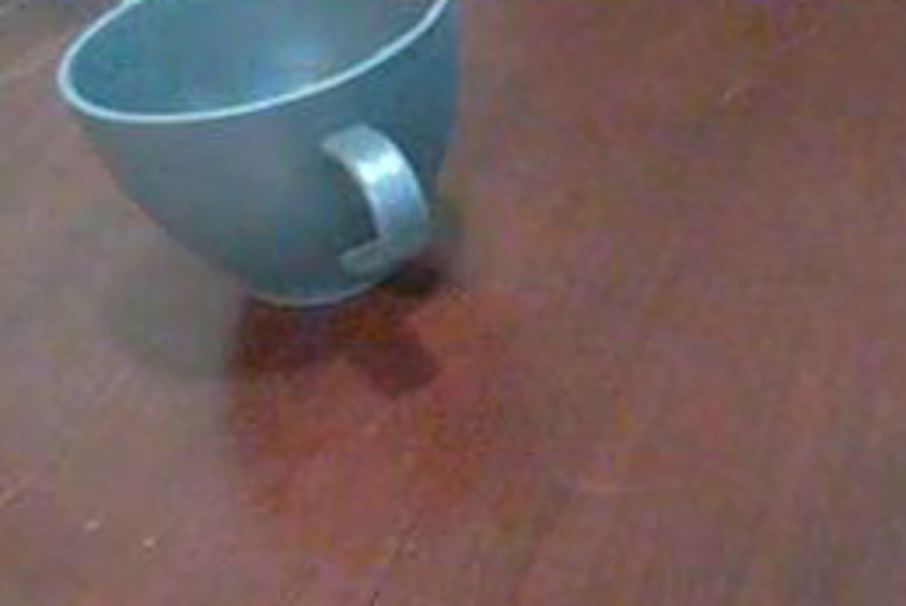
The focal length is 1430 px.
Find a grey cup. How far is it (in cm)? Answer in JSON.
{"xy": [257, 68], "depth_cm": 38.2}
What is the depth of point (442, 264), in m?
0.358
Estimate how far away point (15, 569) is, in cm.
30.5
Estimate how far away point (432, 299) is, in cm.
34.9
